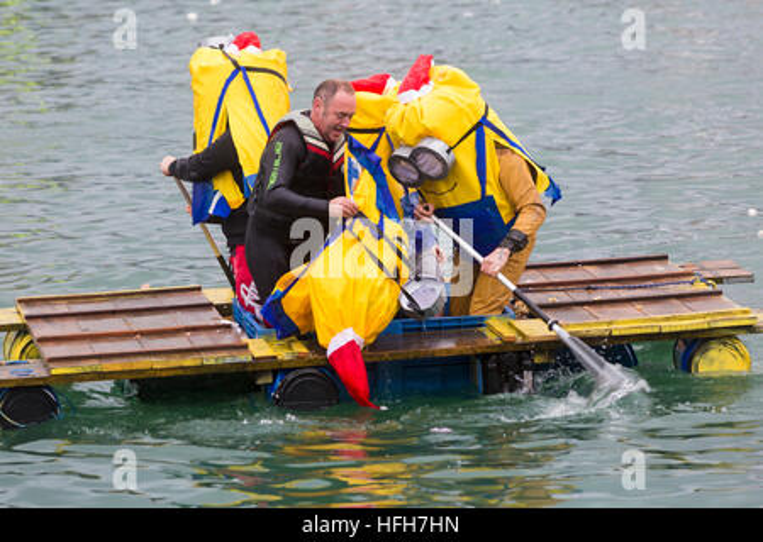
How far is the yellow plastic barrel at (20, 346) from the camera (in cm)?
1898.4
